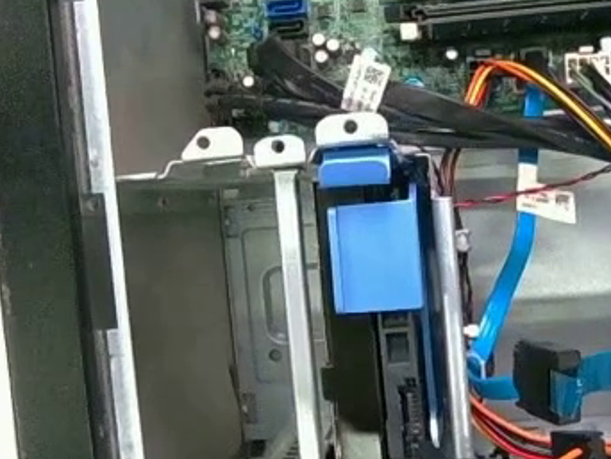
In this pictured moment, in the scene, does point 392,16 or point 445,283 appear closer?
point 445,283

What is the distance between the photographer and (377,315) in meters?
0.17

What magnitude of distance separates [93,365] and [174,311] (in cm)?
9.0

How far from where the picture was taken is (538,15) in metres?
0.27

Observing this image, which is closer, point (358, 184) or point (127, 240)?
point (358, 184)

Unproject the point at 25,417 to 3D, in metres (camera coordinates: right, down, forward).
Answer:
(-0.063, 0.043, 0.170)

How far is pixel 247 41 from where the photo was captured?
12.43 inches

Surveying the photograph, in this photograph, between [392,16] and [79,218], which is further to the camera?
[392,16]

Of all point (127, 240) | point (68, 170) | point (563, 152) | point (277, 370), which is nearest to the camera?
point (68, 170)

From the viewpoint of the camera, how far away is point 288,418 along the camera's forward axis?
0.34m

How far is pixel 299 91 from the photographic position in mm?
260

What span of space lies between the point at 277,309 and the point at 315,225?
0.531ft

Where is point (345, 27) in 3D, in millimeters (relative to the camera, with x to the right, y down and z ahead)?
(18, -88, 307)

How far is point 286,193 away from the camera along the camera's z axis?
6.94 inches

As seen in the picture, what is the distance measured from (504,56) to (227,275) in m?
0.16

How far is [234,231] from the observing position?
338mm

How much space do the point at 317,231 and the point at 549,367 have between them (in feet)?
0.25

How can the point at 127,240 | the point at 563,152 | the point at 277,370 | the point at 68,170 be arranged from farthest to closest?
the point at 277,370 → the point at 563,152 → the point at 127,240 → the point at 68,170

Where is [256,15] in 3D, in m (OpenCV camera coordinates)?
(-0.021, -0.094, 0.315)

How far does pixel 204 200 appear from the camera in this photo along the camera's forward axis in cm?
31.4

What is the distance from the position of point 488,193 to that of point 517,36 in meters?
0.07

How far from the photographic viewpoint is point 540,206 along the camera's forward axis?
0.25 meters

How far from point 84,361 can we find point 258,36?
0.597 feet
